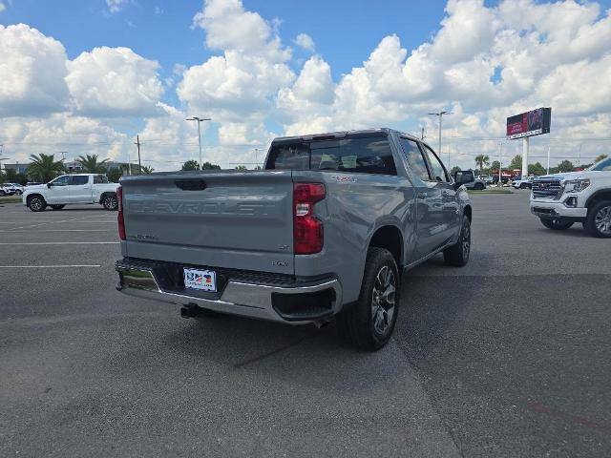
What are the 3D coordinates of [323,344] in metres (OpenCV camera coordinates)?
(0.15, 1.01, 3.81)

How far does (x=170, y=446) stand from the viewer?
2.45 metres

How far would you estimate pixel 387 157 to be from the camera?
460 cm

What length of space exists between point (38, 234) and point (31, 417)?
1077 centimetres

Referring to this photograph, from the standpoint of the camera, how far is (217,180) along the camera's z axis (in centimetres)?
319

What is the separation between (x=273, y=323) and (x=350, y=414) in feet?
5.54

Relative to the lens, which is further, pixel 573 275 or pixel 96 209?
pixel 96 209

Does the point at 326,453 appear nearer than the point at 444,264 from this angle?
Yes

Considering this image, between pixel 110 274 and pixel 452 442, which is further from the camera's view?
pixel 110 274

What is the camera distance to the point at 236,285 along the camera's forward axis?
306 cm

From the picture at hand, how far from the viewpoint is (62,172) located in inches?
2667

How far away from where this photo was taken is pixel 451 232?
6043 mm

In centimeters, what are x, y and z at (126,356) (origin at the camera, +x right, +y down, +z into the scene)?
(-149, 106, 364)

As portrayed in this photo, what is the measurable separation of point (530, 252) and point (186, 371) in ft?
22.5

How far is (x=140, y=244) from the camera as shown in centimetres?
375

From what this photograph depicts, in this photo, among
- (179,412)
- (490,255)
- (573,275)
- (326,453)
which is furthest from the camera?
(490,255)

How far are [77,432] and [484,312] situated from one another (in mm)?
3862

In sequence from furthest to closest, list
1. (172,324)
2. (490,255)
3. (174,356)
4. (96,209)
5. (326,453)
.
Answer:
(96,209), (490,255), (172,324), (174,356), (326,453)

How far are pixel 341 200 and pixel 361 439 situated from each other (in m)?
1.54

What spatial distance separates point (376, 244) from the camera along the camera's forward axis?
13.2ft

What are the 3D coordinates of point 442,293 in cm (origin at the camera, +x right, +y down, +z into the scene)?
(169, 79, 539)

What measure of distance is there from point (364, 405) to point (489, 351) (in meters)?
1.40

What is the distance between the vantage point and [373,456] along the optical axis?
2.33m
